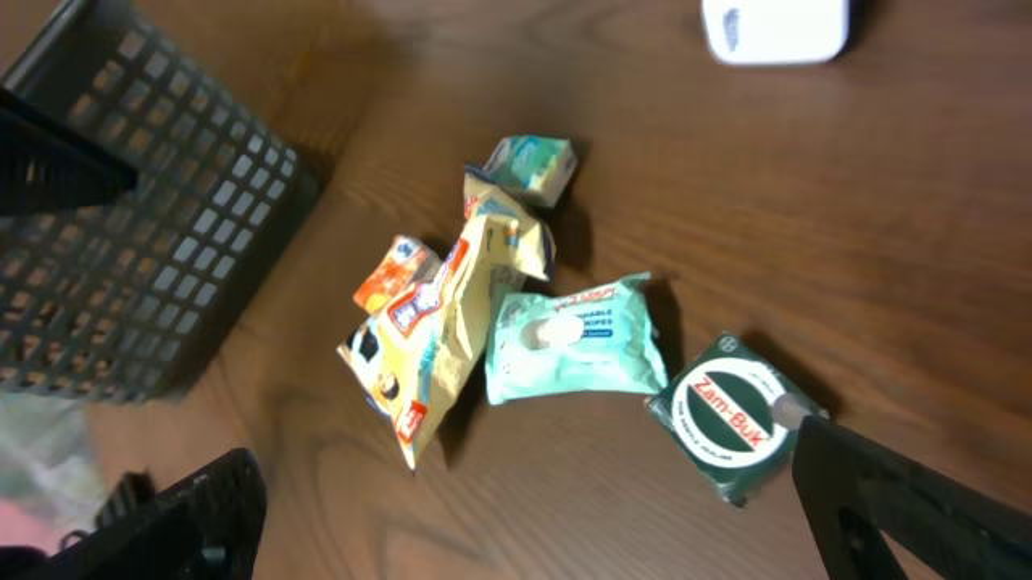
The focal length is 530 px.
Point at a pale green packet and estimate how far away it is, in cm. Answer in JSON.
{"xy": [571, 345], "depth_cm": 31.1}
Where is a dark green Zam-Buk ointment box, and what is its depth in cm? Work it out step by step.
Pixel: (732, 410)
Edge pixels: (687, 368), (782, 462)
Apparent size = √((782 - 687)² + (462 - 368)²) = 134 px
Physical size ≈ 6.2 cm
Depth = focal length × physical size / apparent size = 530 × 6.2 / 134 = 24.5 cm
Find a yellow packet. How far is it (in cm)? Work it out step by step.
Pixel: (410, 353)
Edge pixels: (376, 406), (519, 205)
Apparent size = √((519 - 376)² + (406 - 205)²) = 247 px
Physical size ≈ 16.6 cm
Depth = focal length × physical size / apparent size = 530 × 16.6 / 247 = 35.6 cm
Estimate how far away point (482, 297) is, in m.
0.35
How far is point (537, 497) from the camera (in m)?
0.32
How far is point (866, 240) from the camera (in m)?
0.28
